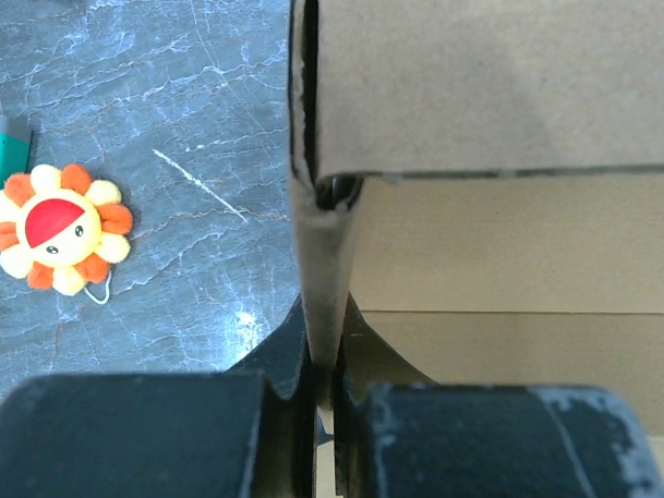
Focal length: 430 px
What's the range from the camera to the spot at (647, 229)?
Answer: roughly 8 inches
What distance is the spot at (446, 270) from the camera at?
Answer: roughly 8 inches
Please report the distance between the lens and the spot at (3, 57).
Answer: roughly 10 inches
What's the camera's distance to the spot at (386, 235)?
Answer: roughly 7 inches
